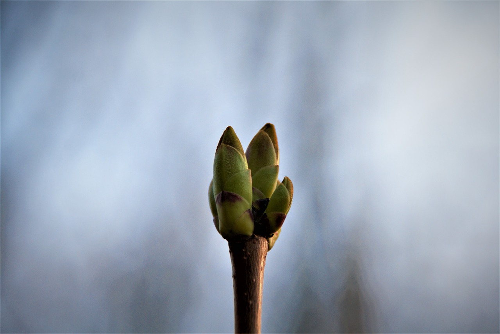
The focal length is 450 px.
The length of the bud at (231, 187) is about 1.3 cm.
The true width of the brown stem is 0.4 cm.
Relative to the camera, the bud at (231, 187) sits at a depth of 5.2 cm.
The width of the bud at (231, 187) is 0.5 cm.
